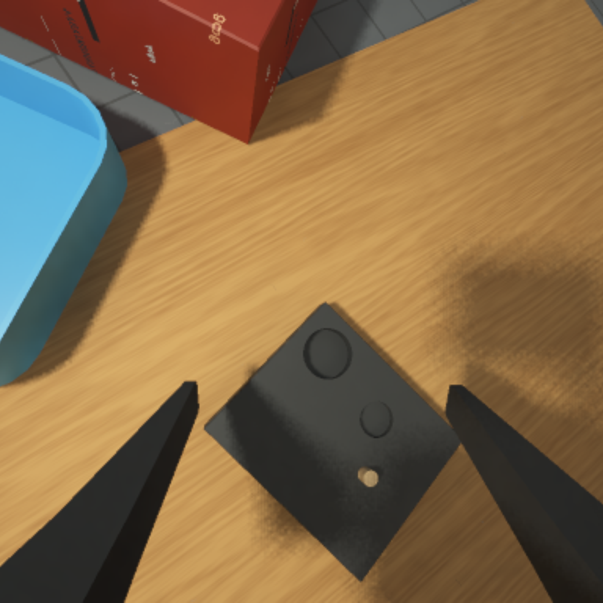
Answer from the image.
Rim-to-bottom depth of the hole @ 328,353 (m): 0.006
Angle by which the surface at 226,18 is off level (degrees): 0
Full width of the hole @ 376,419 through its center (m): 0.015
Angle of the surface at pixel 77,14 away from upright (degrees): 0
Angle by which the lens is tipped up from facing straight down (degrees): 15
